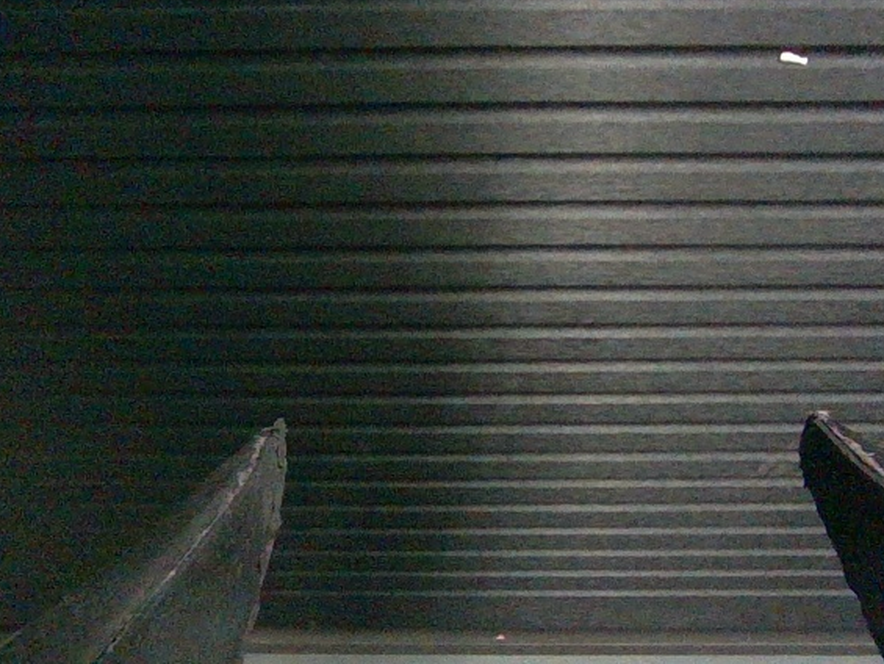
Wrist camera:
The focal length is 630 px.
camera view, up or down, to get the fingers pointed at the small white fleck at column 794, row 57
Answer:
Seen from the hand camera, aiming at the small white fleck at column 794, row 57 calls for a shift up.
Is the small white fleck at column 794, row 57 left or right of the gripper, and by how much?
Answer:
Measured left/right from the fingertips, the small white fleck at column 794, row 57 sits 12 centimeters to the right.
Would a 10 centimeters advance of the TCP along its approach vector fall short of the small white fleck at column 794, row 57? Write 1 for yes and 0 for no.
Answer:
1
